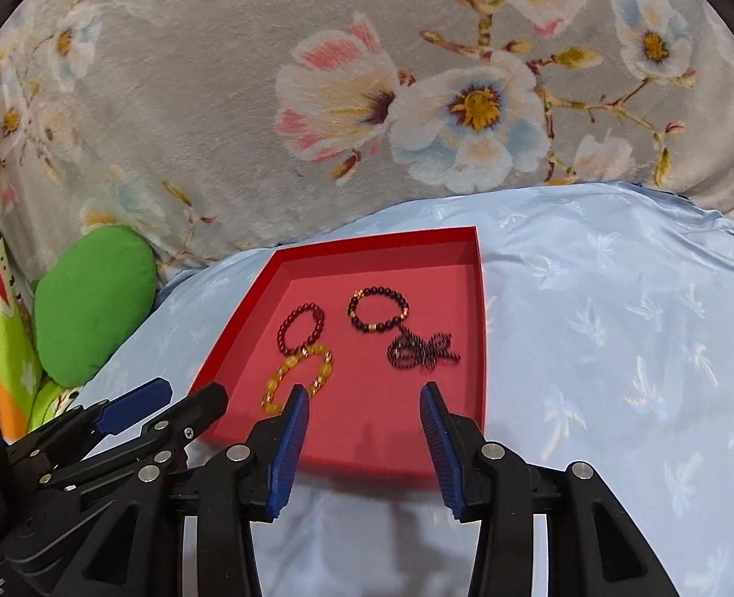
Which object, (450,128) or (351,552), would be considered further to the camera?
(450,128)

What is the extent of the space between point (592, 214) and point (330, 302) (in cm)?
33.7

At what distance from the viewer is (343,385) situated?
10.34 inches

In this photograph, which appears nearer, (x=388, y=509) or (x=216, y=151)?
(x=388, y=509)

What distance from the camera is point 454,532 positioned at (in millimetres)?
146

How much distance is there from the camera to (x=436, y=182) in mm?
430

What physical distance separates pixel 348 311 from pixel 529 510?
0.933 ft

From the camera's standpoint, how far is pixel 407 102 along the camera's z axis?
0.336 m

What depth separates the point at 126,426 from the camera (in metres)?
0.130

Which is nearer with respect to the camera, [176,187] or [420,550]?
[420,550]

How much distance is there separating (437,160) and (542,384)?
1.072ft

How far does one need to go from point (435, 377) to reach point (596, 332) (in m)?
0.154

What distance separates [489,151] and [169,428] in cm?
45.4

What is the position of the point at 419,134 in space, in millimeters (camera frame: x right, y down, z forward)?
(70, -220, 372)

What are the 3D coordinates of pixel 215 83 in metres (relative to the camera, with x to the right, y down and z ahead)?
(-0.198, -0.289, 0.304)

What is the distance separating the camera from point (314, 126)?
367mm

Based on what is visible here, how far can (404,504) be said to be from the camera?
0.170 m

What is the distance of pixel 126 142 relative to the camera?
0.350 meters

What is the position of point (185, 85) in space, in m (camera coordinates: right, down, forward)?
(-0.246, -0.297, 0.298)

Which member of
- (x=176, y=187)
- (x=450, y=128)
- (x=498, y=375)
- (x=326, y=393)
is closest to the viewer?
(x=498, y=375)

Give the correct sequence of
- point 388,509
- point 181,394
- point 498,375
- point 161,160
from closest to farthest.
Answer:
point 388,509 → point 498,375 → point 181,394 → point 161,160

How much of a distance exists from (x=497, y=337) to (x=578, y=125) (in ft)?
1.111

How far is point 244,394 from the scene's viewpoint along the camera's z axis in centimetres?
28.3
